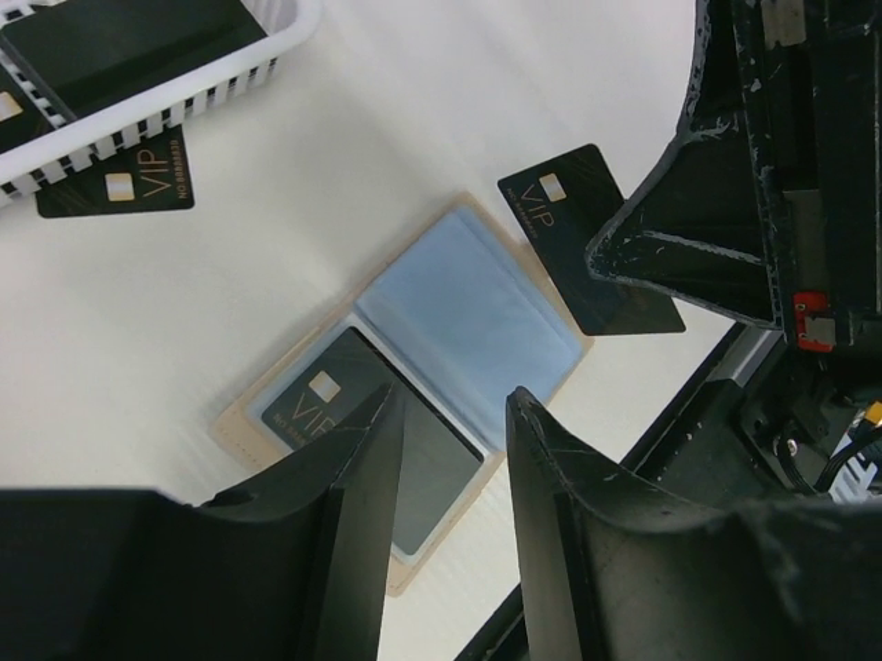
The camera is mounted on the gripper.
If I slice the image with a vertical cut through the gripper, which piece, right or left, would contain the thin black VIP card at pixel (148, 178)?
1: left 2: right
1
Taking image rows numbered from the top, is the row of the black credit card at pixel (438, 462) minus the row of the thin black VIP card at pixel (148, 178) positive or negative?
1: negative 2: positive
2
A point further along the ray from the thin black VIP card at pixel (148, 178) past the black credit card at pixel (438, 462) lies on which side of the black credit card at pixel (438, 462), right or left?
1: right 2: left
1
